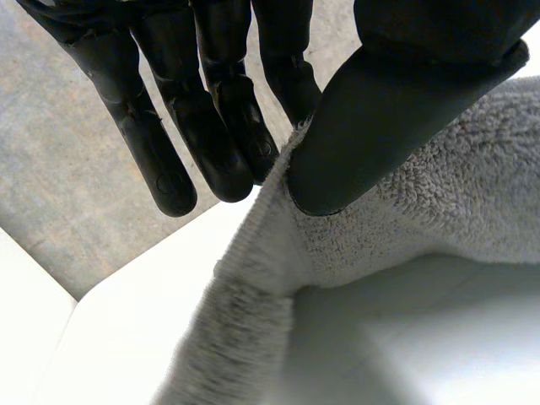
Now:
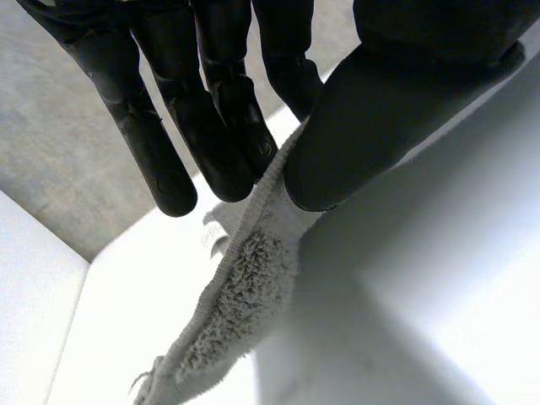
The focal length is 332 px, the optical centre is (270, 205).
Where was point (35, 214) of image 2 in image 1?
[28, 249]
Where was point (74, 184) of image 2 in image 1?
[71, 222]
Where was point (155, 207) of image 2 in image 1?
[149, 250]
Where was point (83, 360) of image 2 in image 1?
out of view
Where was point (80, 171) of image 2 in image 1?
[79, 210]
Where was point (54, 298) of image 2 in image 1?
[33, 342]
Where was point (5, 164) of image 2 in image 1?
[6, 199]
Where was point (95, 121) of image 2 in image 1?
[99, 163]
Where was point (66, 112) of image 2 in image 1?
[71, 153]
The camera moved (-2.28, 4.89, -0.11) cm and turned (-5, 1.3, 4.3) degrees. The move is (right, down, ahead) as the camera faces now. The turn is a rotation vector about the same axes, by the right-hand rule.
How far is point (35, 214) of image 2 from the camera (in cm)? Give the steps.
Same point in image 1: (28, 249)
Lens distortion: small
Without the rotation = (28, 249) rotated by (5, -1.3, -4.3) degrees = (22, 239)
Parallax in y = 239 − 214 = 25 px
Pixels from centre = 239 − 205 = 34 px
Depth = (focal length × move down − pixels from centre × move ahead) ÷ parallax = (332 × 4.89 − 34 × (-0.11)) ÷ 25 = (1623.48 − (-3.74)) ÷ 25 = 1627.22 ÷ 25 = 65.1 cm
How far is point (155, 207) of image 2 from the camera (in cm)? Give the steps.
Same point in image 1: (149, 250)
Lens distortion: small
Without the rotation = (149, 250) rotated by (5, -1.3, -4.3) degrees = (144, 230)
Parallax in y = 230 − 207 = 23 px
Pixels from centre = 230 − 205 = 25 px
Depth = (focal length × move down − pixels from centre × move ahead) ÷ parallax = (332 × 4.89 − 25 × (-0.11)) ÷ 23 = (1623.48 − (-2.75)) ÷ 23 = 1626.23 ÷ 23 = 70.7 cm
